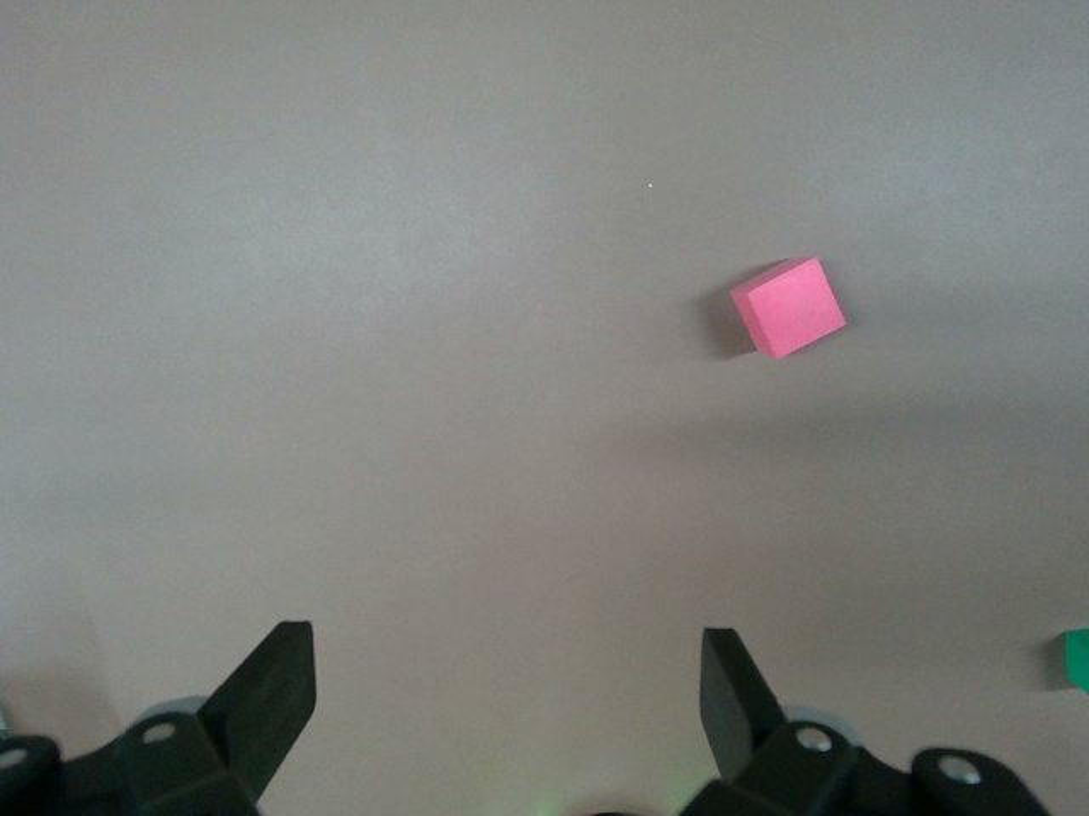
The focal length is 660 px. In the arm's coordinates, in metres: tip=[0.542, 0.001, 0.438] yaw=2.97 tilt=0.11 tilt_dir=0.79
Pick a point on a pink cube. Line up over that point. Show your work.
Pink cube: pixel (788, 306)
Where the gripper would land: (569, 397)
Error right in the picture ≈ 0.174 m
Error up in the picture ≈ 0.079 m
Picture right, in the arm's axes = (cos(yaw), sin(yaw)) = (cos(2.97), sin(2.97)) = (-0.985, 0.171)
Picture up, in the arm's axes = (-sin(yaw), cos(yaw)) = (-0.171, -0.985)
Move = error right · picture right + error up · picture up = 0.174 · (-0.985, 0.171) + 0.079 · (-0.171, -0.985) = (-0.185, -0.048) m
Goal = tip + move = (0.542, 0.001) + (-0.185, -0.048) = (0.357, -0.047) m
Length of the move = √((-0.185)² + (-0.048)²) = 0.191 m
Lined up already (within 0.02 m)? 0.191 ≥ 0.02, so no
